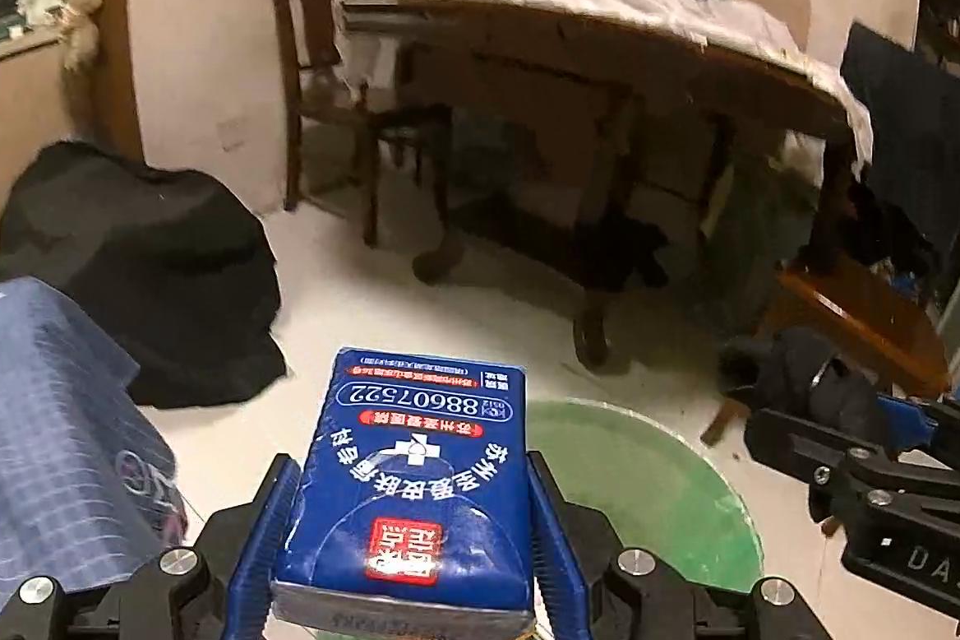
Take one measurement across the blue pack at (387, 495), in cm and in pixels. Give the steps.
True span ≈ 4.8 cm
Edges: (299, 484), (529, 514)
Span in pixels = √((529 - 299)² + (514 - 484)²) = 232 px
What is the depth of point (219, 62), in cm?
128.3
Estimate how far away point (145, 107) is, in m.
1.17
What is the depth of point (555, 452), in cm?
34.4
